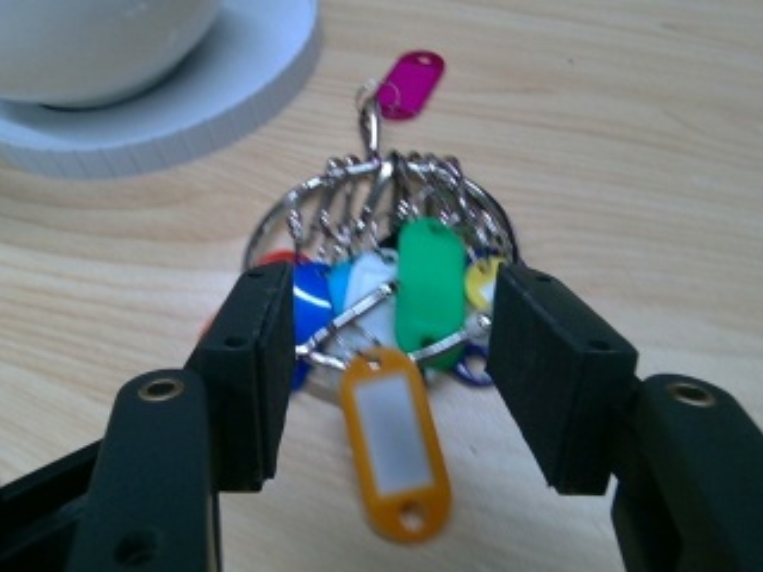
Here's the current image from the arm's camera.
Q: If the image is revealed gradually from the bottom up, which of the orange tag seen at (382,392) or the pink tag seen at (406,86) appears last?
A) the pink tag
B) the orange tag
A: A
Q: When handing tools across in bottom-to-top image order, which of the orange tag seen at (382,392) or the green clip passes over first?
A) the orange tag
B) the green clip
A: A
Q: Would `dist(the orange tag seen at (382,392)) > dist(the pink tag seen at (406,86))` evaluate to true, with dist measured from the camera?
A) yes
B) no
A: B
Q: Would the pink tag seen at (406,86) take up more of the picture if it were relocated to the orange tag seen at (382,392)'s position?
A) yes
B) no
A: A
